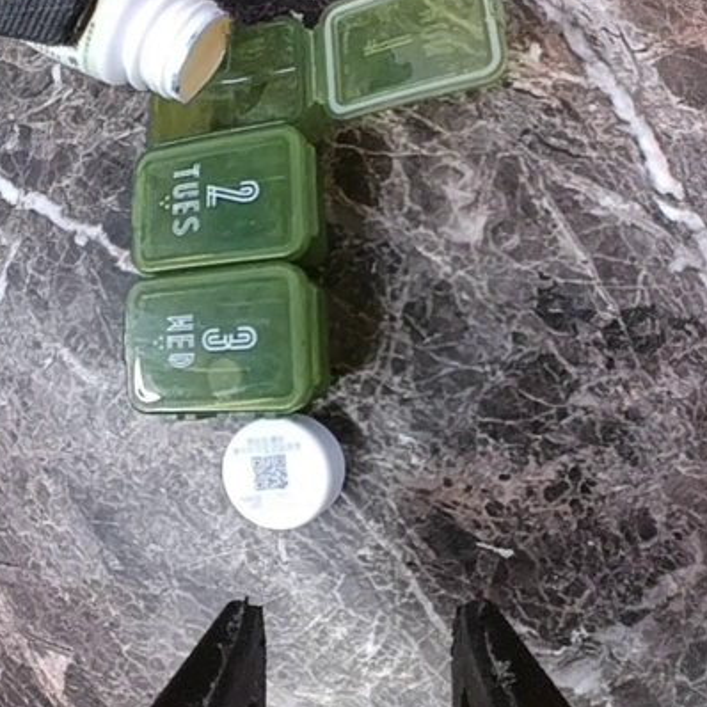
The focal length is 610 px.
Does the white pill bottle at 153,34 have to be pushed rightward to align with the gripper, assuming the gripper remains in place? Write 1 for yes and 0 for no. 1
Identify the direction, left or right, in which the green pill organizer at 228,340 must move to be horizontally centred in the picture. Right.
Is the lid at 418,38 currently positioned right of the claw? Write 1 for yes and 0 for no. 1
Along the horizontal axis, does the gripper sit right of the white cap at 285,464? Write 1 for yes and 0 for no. 1
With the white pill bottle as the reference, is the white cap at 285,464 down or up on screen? Down.
